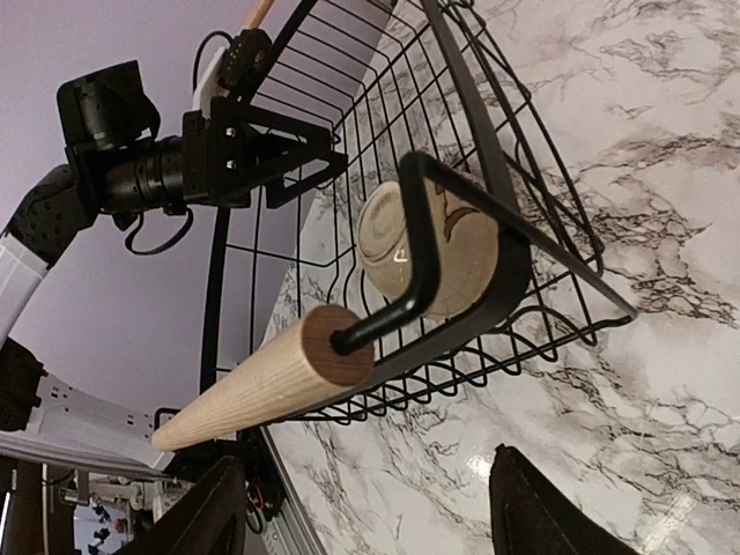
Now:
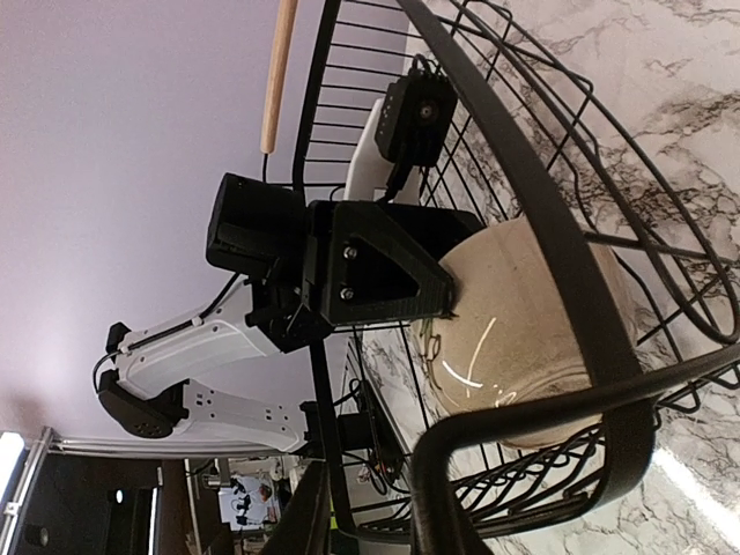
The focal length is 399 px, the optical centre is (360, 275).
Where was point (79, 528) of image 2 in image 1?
out of view
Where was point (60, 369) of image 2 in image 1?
out of view
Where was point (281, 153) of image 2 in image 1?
hidden
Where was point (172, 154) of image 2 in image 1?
hidden
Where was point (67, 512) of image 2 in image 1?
out of view
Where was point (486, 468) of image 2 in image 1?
hidden
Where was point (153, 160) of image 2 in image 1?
hidden
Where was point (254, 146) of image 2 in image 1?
hidden
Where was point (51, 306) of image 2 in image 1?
out of view
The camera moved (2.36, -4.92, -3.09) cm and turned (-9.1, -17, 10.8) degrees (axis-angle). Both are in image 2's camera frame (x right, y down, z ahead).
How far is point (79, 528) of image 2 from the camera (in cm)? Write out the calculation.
Match in image 1: out of view, so can't triangulate
Depth ≈ 216.0 cm
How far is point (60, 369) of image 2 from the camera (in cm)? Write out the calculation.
Match in image 1: out of view, so can't triangulate
Depth ≈ 67.2 cm
